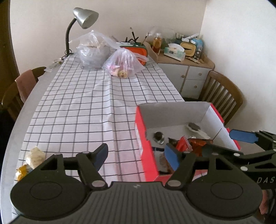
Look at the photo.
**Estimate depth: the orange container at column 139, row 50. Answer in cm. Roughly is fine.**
Roughly 67 cm from the viewpoint.

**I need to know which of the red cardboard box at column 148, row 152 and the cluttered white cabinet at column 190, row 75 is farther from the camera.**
The cluttered white cabinet is more distant.

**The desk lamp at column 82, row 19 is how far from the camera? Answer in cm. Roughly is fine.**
Around 55 cm.

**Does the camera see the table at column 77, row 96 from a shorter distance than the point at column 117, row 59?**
Yes.

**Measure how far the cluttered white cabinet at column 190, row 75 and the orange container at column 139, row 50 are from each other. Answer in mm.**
Approximately 552 mm.

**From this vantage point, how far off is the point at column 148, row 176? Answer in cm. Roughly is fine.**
I'd say 29 cm.

